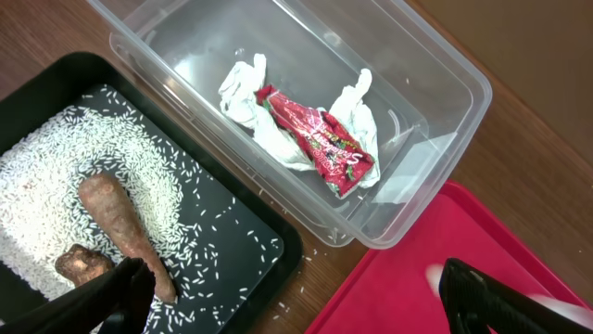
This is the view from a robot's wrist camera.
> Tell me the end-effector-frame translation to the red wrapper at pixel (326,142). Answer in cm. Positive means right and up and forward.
+3.0, -3.6, +21.0
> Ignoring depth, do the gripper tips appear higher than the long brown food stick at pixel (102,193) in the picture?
no
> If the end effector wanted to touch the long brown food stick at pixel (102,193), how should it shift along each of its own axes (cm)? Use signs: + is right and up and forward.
-16.0, -5.5, +14.2
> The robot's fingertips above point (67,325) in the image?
yes
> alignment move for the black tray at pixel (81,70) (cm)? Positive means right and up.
-19.7, +3.3
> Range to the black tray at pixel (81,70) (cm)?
27.3
